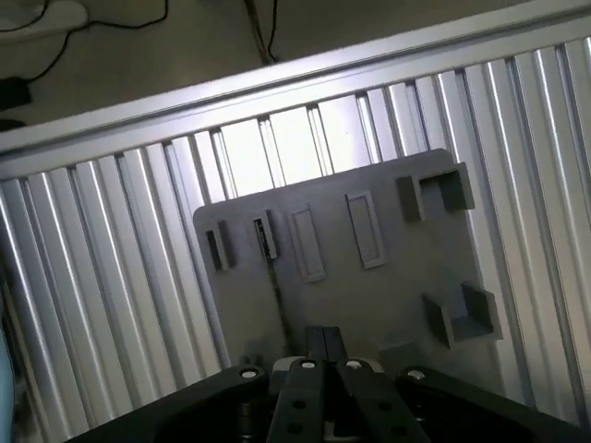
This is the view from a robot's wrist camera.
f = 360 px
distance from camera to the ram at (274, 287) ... 285 millimetres
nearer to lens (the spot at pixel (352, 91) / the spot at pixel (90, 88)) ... the spot at pixel (352, 91)
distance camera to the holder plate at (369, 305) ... 285 millimetres
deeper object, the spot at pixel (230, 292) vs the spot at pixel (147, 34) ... the spot at pixel (147, 34)
